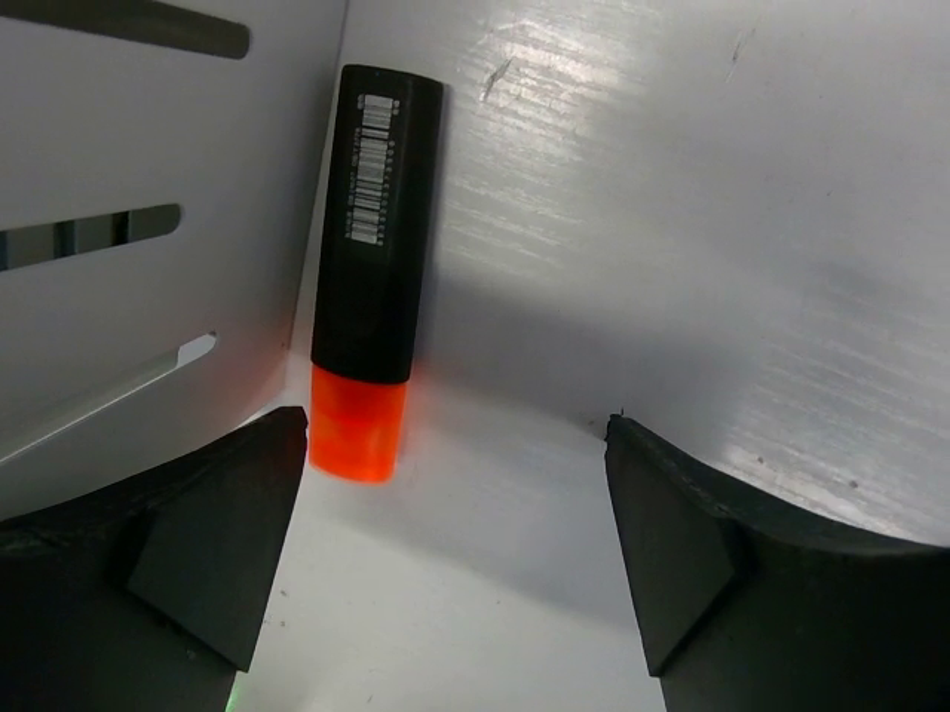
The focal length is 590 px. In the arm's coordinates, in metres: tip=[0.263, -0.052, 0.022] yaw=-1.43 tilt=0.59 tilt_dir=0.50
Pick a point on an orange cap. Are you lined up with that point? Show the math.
Orange cap: at (354, 414)
Going straight down, the gripper lands at: (465, 404)
Gap right in the image ≈ -0.026 m
Gap up in the image ≈ 0.001 m
Image right, in the arm's axes = (cos(yaw), sin(yaw)) = (cos(-1.43), sin(-1.43)) = (0.140, -0.990)
Image up, in the arm's axes = (-sin(yaw), cos(yaw)) = (0.990, 0.140)
Move = gap right × image right + gap up × image up = -0.026 × (0.140, -0.990) + 0.001 × (0.990, 0.140) = (-0.003, 0.026) m
Target = tip + move = (0.263, -0.052) + (-0.003, 0.026) = (0.260, -0.026) m
Length of the move = √((-0.003)² + 0.026²) = 0.026 m
Lined up (within 0.02 m)? 0.026 ≥ 0.02, so no
